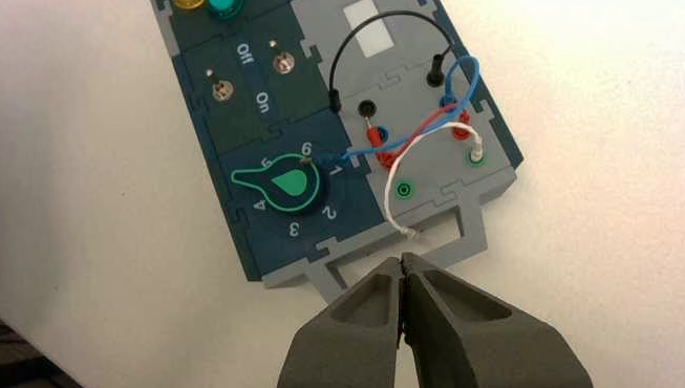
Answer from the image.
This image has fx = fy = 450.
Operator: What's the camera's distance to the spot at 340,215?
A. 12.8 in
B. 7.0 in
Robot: A
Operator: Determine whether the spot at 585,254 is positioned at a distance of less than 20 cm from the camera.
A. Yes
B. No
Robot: B
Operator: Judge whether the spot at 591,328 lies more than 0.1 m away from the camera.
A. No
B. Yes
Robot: B
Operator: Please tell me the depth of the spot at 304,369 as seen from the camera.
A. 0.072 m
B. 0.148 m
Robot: A
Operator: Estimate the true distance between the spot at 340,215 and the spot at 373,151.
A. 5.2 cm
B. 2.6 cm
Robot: A
